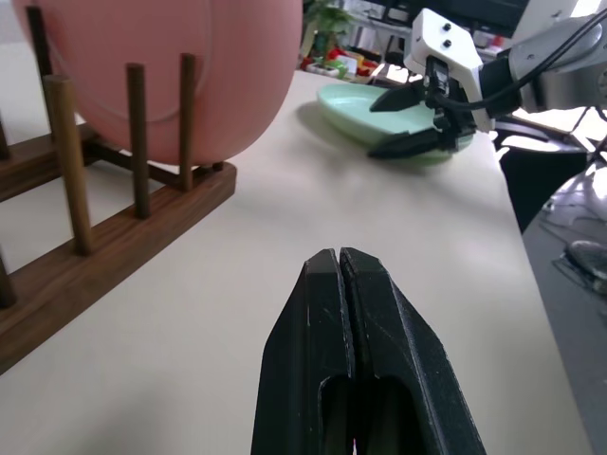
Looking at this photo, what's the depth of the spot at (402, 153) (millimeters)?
375 mm
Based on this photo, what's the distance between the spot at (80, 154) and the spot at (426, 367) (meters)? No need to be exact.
0.15 m
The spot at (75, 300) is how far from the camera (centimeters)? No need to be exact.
16 cm
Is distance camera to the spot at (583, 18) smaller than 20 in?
yes
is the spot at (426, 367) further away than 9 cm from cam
no
